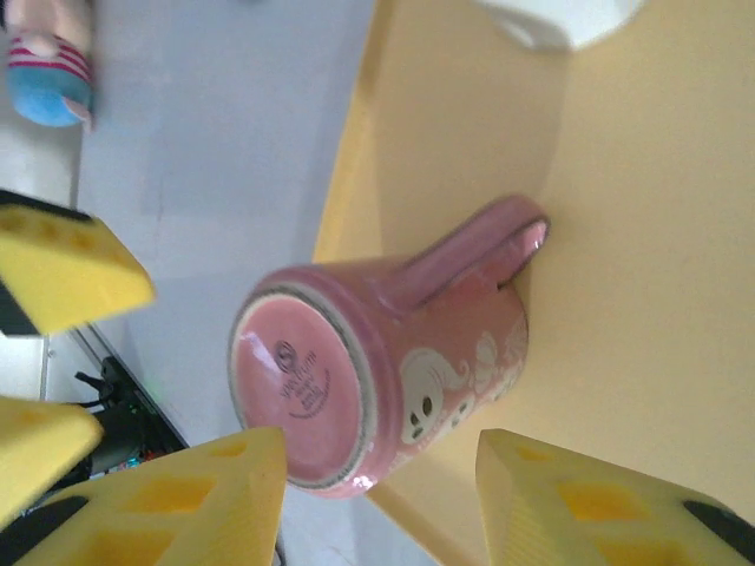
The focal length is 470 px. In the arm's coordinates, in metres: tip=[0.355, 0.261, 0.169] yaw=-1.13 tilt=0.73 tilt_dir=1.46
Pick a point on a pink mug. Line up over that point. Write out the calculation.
Pink mug: at (368, 356)
Where the gripper would land: (580, 328)
Error right in the picture ≈ -0.035 m
Error up in the picture ≈ 0.005 m (measured parallel to the ground, though from here the point appears below the landing spot)
Picture right, in the arm's axes = (cos(yaw), sin(yaw)) = (cos(-1.13), sin(-1.13)) = (0.427, -0.904)
Picture up, in the arm's axes = (-sin(yaw), cos(yaw)) = (0.904, 0.427)
Move = error right × picture right + error up × picture up = -0.035 × (0.427, -0.904) + 0.005 × (0.904, 0.427) = (-0.010, 0.034) m
Target = tip + move = (0.355, 0.261) + (-0.010, 0.034) = (0.345, 0.295) m
Distance to move = √((-0.010)² + 0.034²) = 0.035 m
Lined up before the move (within 0.02 m)? 0.035 ≥ 0.02, so no
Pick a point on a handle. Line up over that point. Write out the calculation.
Handle: at (478, 258)
Where the gripper would land: (580, 328)
Error right in the picture ≈ -0.021 m
Error up in the picture ≈ 0.034 m
Picture right, in the arm's axes = (cos(yaw), sin(yaw)) = (cos(-1.13), sin(-1.13)) = (0.427, -0.904)
Picture up, in the arm's axes = (-sin(yaw), cos(yaw)) = (0.904, 0.427)
Move = error right × picture right + error up × picture up = -0.021 × (0.427, -0.904) + 0.034 × (0.904, 0.427) = (0.022, 0.034) m
Target = tip + move = (0.355, 0.261) + (0.022, 0.034) = (0.377, 0.295) m
Distance to move = √(0.022² + 0.034²) = 0.040 m
Lined up before the move (within 0.02 m)? 0.040 ≥ 0.02, so no
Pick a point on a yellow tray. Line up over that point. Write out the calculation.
Yellow tray: at (628, 135)
Where the gripper would land: (580, 328)
Error right in the picture ≈ 0.015 m
Error up in the picture ≈ 0.086 m
Picture right, in the arm's axes = (cos(yaw), sin(yaw)) = (cos(-1.13), sin(-1.13)) = (0.427, -0.904)
Picture up, in the arm's axes = (-sin(yaw), cos(yaw)) = (0.904, 0.427)
Move = error right × picture right + error up × picture up = 0.015 × (0.427, -0.904) + 0.086 × (0.904, 0.427) = (0.084, 0.023) m
Target = tip + move = (0.355, 0.261) + (0.084, 0.023) = (0.439, 0.284) m
Distance to move = √(0.084² + 0.023²) = 0.087 m
Lined up before the move (within 0.02 m)? 0.087 ≥ 0.02, so no
